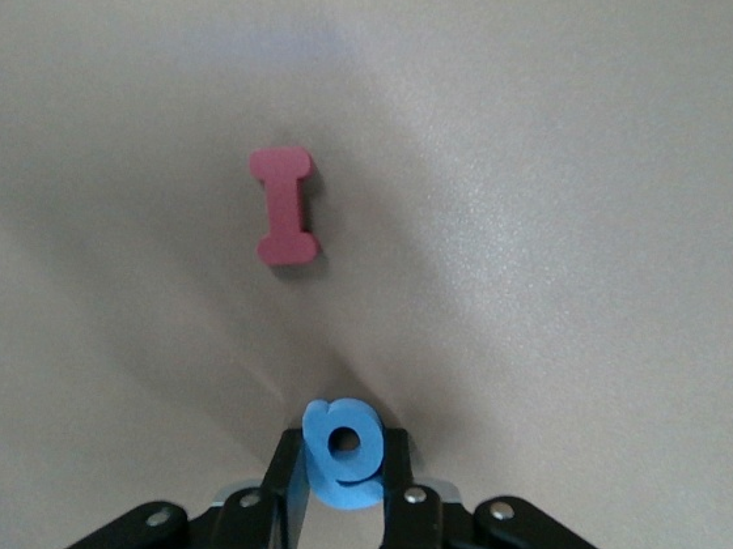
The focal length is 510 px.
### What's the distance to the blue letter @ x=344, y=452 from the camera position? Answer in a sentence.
I'd estimate 152 mm.

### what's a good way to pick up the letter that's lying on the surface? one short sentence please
close the jaws gently across its narrow middle bar and lift straight up.

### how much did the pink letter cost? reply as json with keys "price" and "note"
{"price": null, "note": "can't tell the price from a photo"}

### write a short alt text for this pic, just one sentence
a black gripper holds a blue letter near a pink letter on a plain greyish surface.

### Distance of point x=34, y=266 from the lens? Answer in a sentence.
It's roughly 149 mm from the lens.

